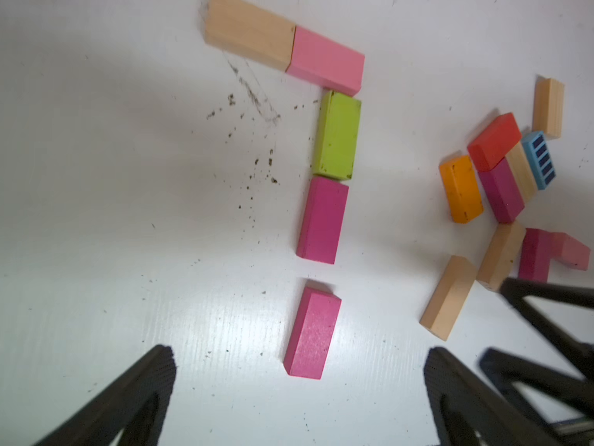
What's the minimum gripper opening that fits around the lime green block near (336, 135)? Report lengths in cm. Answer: 3.3 cm
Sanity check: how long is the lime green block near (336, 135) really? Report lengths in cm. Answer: 6.3 cm
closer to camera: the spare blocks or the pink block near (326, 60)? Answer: The pink block
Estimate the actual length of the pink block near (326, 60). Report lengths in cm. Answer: 5.8 cm
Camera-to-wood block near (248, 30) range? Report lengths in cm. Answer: 17.8 cm
